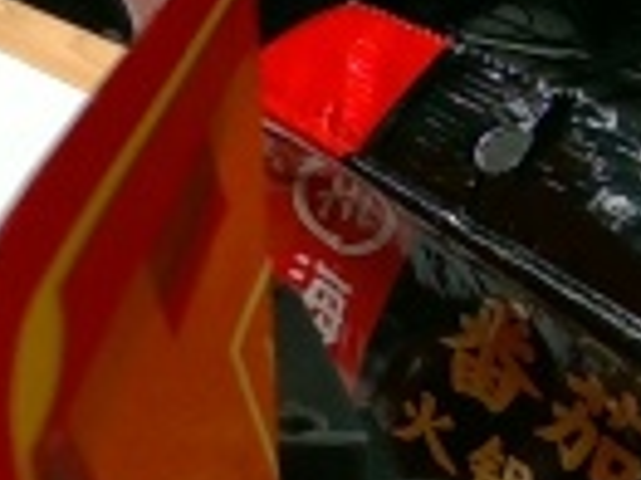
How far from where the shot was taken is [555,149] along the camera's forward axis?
190mm

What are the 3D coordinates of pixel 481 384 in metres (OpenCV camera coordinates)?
(0.031, 0.030, 0.227)

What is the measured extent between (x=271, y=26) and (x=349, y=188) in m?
1.631

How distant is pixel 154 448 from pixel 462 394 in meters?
0.183

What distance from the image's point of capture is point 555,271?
18.2 cm

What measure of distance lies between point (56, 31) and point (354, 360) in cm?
48.5

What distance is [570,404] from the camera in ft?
0.696

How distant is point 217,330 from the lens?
6.1 centimetres

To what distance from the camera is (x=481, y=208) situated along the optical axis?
0.193 meters

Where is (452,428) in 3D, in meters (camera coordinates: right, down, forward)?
(0.027, 0.040, 0.237)

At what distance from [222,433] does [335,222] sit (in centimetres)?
19.2

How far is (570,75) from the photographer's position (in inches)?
78.23

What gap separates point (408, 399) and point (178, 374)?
190 millimetres

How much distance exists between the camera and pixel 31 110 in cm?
57.4

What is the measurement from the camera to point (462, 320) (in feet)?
0.747

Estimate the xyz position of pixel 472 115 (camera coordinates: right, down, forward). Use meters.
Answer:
(0.026, -0.023, 0.204)

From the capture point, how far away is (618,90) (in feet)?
6.461

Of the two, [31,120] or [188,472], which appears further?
[31,120]

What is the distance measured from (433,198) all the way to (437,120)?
0.016 metres
